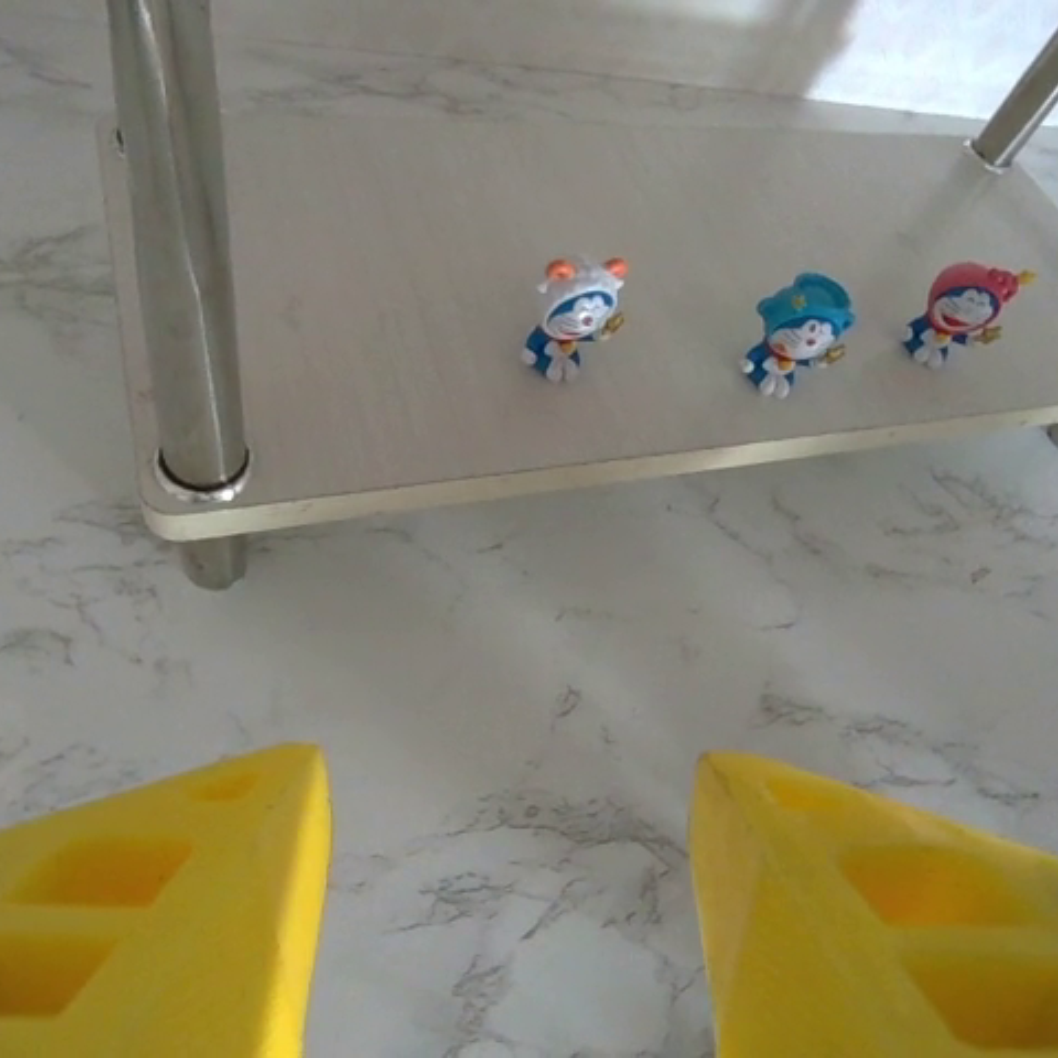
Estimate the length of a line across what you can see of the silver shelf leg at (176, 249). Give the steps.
Actual size ~ 2.0 cm
Edge pixels: (136, 253), (228, 245)
Size in the image = sqrt((228 - 136)**2 + (253 - 245)**2) = 92 px
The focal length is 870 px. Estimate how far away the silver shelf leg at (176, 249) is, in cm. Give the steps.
Depth = focal length * actual size / size in the image = 870 * 2.0 / 92 = 18.9 cm
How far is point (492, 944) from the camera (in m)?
0.277
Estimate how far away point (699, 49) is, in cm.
57.7
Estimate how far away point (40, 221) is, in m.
0.396
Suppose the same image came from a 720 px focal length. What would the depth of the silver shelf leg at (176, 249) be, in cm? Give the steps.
Depth = focal length * actual size / size in the image = 720 * 2.0 / 92 = 15.7 cm
